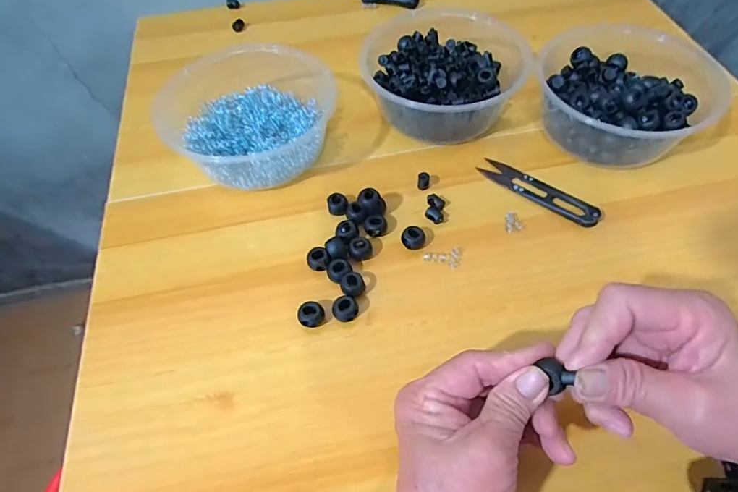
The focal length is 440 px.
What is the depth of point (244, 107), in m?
0.35
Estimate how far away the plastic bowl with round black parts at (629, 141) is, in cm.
37.5
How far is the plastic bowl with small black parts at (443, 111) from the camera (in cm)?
40.2
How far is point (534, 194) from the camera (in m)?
0.34
